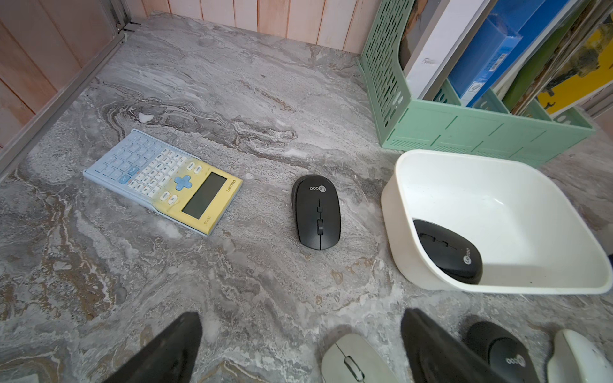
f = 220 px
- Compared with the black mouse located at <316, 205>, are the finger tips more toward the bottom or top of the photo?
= bottom
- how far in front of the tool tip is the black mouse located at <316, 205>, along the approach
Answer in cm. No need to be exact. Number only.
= 16
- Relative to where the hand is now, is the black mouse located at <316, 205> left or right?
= right
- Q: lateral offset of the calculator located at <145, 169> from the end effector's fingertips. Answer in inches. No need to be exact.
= left 7
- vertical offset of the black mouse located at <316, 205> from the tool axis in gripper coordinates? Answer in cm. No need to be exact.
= down 4
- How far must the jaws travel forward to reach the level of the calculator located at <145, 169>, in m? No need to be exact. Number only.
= 0.18
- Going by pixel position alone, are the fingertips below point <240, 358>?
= no
